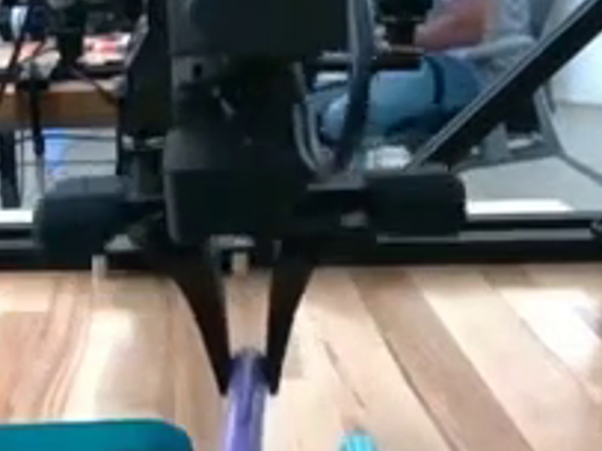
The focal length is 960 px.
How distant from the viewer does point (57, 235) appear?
1.395 feet

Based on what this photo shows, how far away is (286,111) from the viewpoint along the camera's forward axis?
0.38 m

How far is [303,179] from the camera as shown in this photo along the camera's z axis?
1.216ft

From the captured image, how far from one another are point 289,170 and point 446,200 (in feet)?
0.30

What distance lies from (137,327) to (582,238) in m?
0.37

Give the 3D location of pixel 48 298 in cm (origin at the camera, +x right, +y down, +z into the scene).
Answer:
(-18.7, 5.3, 69.6)

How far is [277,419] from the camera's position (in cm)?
53.0

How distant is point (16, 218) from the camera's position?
0.82m

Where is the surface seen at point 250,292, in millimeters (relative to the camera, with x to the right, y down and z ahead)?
(-39, 49, 715)

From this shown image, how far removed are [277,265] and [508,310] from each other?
0.32 meters

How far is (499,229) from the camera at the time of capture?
839 mm

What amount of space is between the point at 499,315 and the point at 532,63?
196mm

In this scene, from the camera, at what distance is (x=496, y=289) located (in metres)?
0.76

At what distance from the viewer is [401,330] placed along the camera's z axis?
0.67 m

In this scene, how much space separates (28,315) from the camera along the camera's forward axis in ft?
2.17

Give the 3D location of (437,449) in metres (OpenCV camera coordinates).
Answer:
(0.067, 0.115, 0.509)
